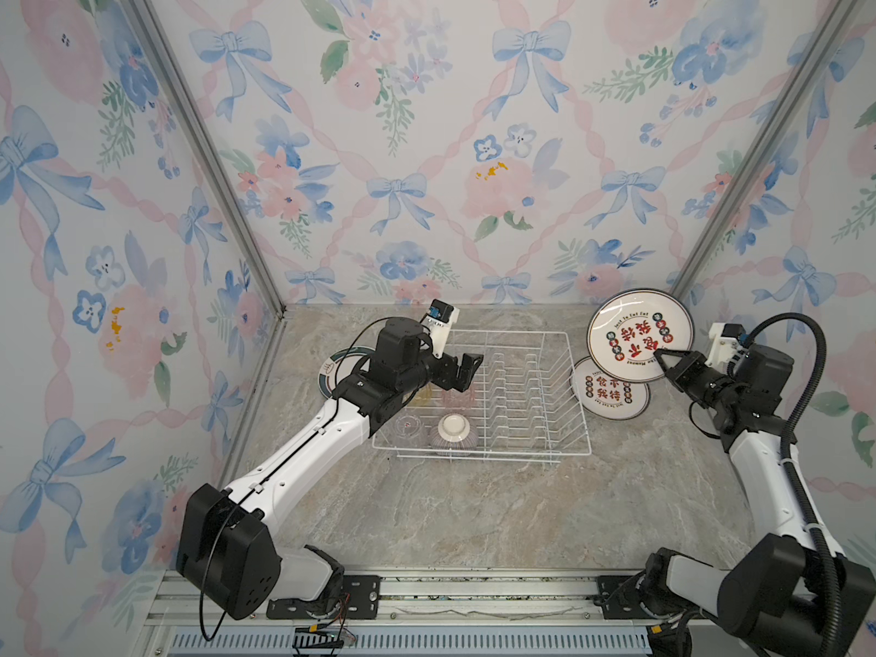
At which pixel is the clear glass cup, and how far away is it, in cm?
(407, 425), 86.1 cm
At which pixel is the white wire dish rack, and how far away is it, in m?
(521, 400), 1.025 m
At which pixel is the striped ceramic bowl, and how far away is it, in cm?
(454, 428), 89.3 cm
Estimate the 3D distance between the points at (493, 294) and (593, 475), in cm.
58.5
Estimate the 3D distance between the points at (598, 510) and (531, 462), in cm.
16.5
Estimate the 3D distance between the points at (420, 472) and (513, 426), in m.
0.24
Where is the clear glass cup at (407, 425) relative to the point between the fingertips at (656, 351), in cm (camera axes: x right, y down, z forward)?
-49.6, 15.7, 5.5
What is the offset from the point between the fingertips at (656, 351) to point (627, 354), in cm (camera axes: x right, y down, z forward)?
-4.5, 0.7, 2.9
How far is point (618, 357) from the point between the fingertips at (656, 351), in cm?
7.1
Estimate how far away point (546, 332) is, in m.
1.18
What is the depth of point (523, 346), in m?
1.14
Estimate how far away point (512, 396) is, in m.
1.04
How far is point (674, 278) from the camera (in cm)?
119.5
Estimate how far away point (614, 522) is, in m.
0.85
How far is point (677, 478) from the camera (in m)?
0.90
